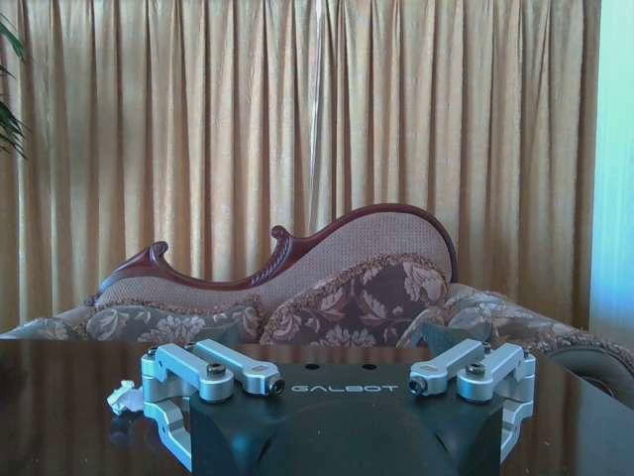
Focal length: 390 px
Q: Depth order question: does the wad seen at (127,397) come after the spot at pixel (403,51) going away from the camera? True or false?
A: false
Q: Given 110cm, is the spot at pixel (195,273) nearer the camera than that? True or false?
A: false
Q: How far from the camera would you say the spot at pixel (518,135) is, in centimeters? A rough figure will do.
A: 228cm
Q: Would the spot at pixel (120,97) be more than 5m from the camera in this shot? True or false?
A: false
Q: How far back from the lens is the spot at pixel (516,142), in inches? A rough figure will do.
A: 90in
